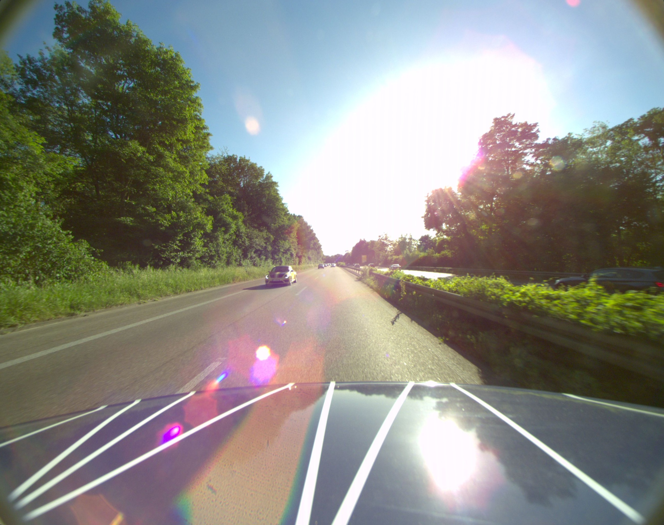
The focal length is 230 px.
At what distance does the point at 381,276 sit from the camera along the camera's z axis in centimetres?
1467

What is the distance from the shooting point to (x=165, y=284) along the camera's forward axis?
12.6 m

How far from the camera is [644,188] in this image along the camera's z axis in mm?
15251

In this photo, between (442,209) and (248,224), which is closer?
(442,209)

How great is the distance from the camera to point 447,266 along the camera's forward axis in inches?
1507

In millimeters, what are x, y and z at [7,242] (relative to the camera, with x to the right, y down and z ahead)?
(-12483, -864, 8919)

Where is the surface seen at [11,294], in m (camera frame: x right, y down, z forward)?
(-10.47, 0.96, 7.58)

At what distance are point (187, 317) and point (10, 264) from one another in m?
7.39

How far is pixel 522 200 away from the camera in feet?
67.4

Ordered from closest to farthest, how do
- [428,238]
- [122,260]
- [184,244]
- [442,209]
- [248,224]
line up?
[122,260] < [184,244] < [442,209] < [248,224] < [428,238]

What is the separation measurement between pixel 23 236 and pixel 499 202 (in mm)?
36963

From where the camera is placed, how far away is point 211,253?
23.7 metres

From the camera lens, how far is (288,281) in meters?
16.7

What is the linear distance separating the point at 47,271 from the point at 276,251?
38.5 metres

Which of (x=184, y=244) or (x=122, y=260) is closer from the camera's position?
(x=122, y=260)

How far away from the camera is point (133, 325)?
22.9 feet

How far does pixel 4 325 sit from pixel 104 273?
8782 millimetres

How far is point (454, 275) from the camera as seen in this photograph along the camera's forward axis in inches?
1176

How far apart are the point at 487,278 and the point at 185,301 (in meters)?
26.6

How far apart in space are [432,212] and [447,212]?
8.66 ft

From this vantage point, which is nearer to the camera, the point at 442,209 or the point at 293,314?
the point at 293,314

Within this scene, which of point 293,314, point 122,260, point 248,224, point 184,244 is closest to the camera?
point 293,314

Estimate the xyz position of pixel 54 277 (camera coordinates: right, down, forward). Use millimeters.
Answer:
(-12295, 535, 10287)
